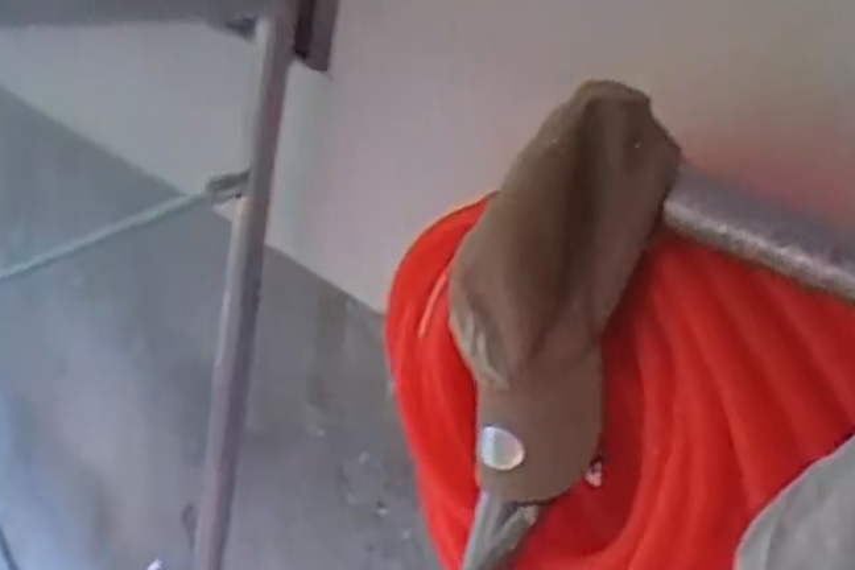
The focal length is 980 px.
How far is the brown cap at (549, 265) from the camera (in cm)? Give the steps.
Opposite edges: (605, 80), (485, 491)
Actual size ~ 31.5 cm
Size in pixels = sqrt((605 - 485)**2 + (491 - 80)**2) = 428 px
Depth = focal length * actual size / size in pixels = 980 * 31.5 / 428 = 72.1 cm
